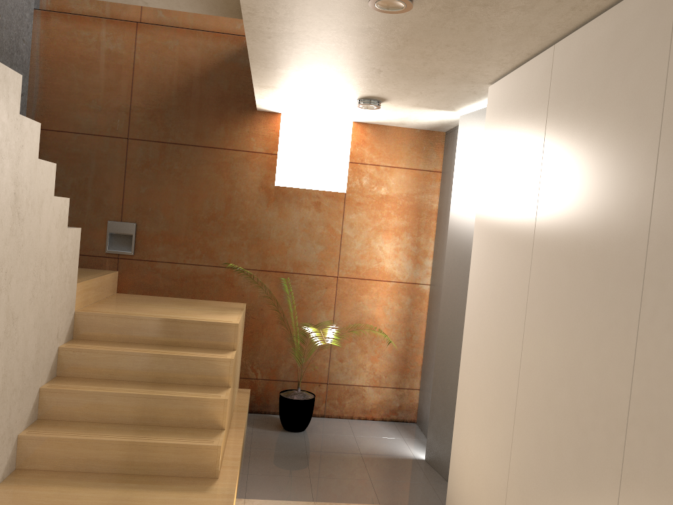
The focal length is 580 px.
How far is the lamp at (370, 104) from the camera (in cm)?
409.7
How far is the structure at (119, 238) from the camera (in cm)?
476.8
